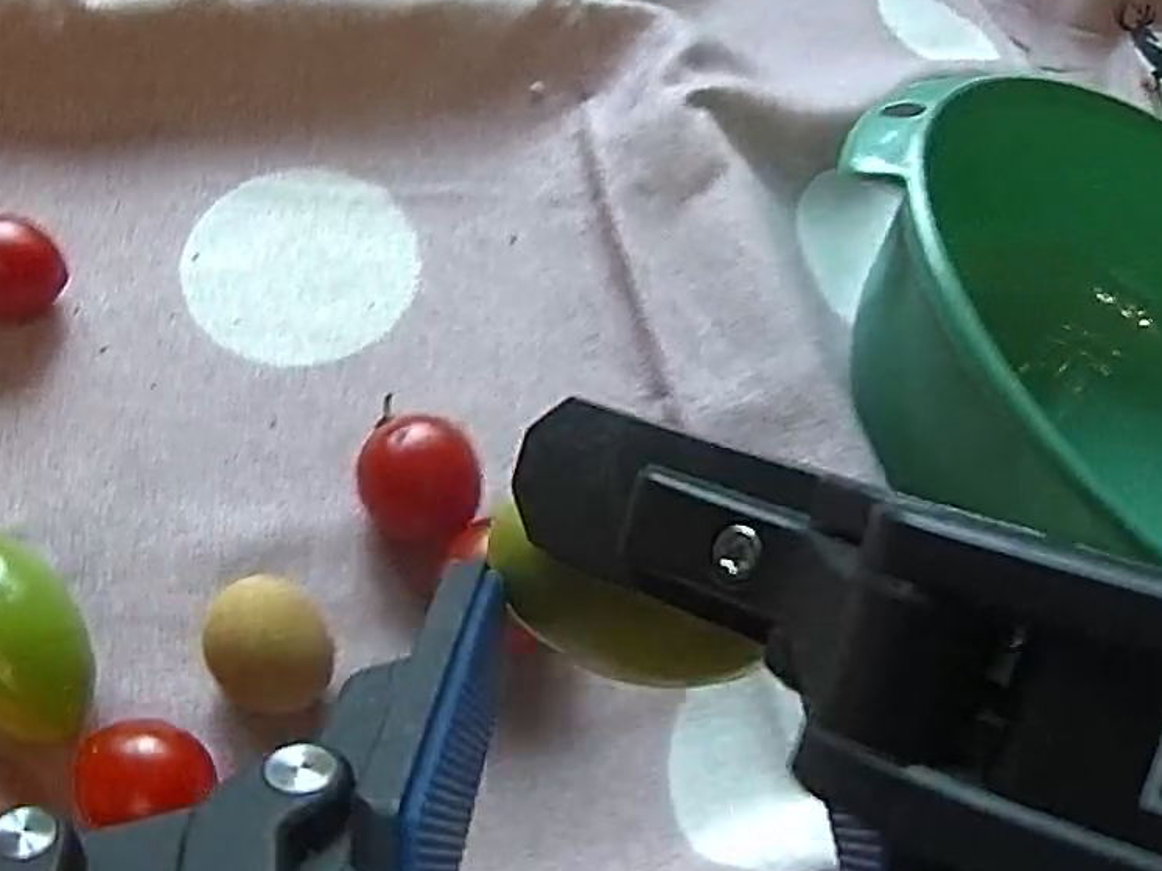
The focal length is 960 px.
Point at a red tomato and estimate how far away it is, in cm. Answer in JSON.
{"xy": [137, 770], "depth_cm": 14.0}
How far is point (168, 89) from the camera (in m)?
0.25
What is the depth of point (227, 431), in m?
0.21
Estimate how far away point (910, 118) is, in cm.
24.3
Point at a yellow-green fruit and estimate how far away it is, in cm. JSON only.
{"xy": [604, 629], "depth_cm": 11.5}
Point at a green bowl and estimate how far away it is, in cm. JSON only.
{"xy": [1097, 341], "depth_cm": 32.2}
